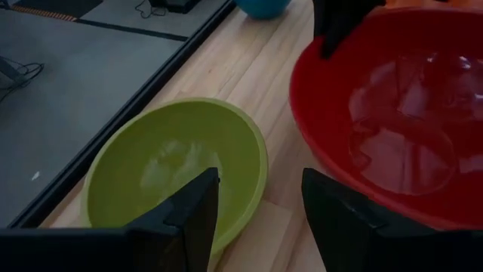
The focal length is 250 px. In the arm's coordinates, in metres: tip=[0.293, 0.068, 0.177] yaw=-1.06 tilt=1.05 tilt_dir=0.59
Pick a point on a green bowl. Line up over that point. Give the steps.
Green bowl: at (174, 166)
Going straight down, the gripper lands at: (279, 271)
Error right in the picture ≈ -0.123 m
Error up in the picture ≈ 0.120 m
Picture right, in the arm's axes = (cos(yaw), sin(yaw)) = (cos(-1.06), sin(-1.06)) = (0.489, -0.872)
Picture up, in the arm's axes = (-sin(yaw), cos(yaw)) = (0.872, 0.489)
Move = error right × picture right + error up × picture up = -0.123 × (0.489, -0.872) + 0.120 × (0.872, 0.489) = (0.044, 0.166) m
New position = tip + move = (0.293, 0.068) + (0.044, 0.166) = (0.337, 0.234) m
Distance to move = √(0.044² + 0.166²) = 0.172 m
Already lined up (within 0.02 m)? 0.172 ≥ 0.02, so no
